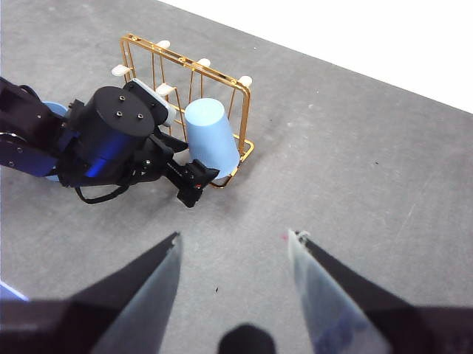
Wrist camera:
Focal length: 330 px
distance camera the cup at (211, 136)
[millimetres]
approximately 461 mm
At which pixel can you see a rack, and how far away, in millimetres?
(244, 103), 487 mm
